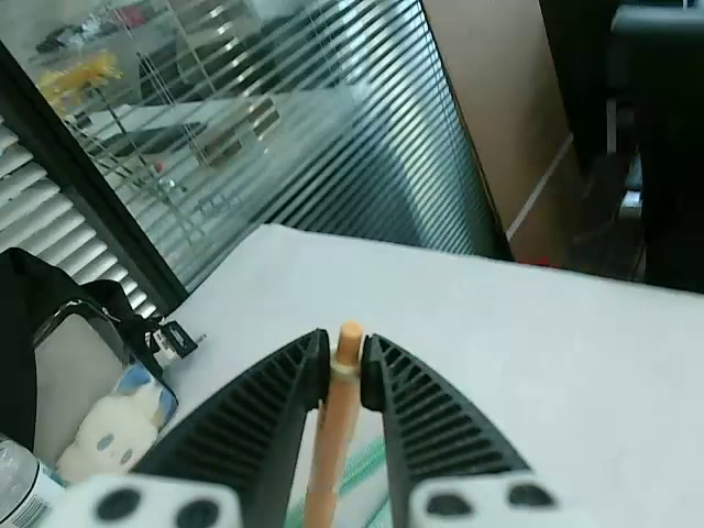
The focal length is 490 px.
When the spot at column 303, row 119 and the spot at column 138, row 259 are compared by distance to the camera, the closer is the spot at column 138, row 259.
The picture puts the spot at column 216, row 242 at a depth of 0.775 m.
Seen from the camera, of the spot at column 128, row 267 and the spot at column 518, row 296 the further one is the spot at column 128, row 267.
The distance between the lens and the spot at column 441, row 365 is 0.465 m.
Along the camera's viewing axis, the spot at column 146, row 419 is 0.487 m out.
